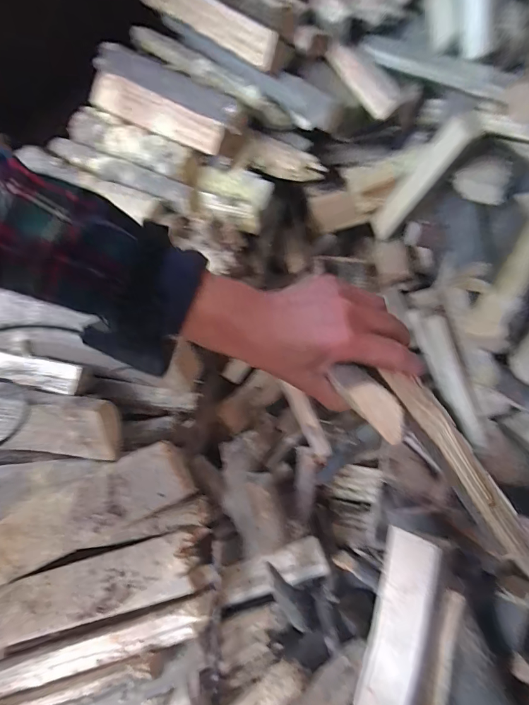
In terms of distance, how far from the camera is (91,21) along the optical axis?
0.738 meters

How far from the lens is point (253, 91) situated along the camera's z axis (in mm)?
485

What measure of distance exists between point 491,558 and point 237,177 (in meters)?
0.569

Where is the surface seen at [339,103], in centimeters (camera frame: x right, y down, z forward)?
(9.3, -30.7, 46.5)

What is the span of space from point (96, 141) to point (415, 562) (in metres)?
0.629

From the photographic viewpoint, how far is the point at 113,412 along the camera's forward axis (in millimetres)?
418

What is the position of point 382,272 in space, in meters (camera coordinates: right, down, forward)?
(0.168, -0.115, 0.538)

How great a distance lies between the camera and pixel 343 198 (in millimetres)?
539

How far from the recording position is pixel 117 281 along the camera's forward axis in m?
0.245

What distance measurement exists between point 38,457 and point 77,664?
0.232 meters

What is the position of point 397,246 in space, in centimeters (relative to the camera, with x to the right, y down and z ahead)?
(19.3, -15.5, 54.8)

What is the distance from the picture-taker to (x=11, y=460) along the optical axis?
47.8 centimetres

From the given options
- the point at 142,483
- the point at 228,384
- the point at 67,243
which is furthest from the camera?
the point at 228,384

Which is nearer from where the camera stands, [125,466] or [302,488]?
[125,466]

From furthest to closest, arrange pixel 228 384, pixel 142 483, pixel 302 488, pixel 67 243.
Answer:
pixel 228 384, pixel 302 488, pixel 142 483, pixel 67 243

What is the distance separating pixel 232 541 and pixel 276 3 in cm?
65.6

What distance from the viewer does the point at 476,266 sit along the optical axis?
424 millimetres

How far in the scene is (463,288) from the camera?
18.13 inches

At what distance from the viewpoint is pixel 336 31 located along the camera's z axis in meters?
0.432

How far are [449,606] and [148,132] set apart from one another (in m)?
0.637

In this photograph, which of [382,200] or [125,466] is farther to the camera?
[382,200]

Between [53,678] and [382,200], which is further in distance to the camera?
[382,200]

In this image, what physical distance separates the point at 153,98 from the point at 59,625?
2.086 ft
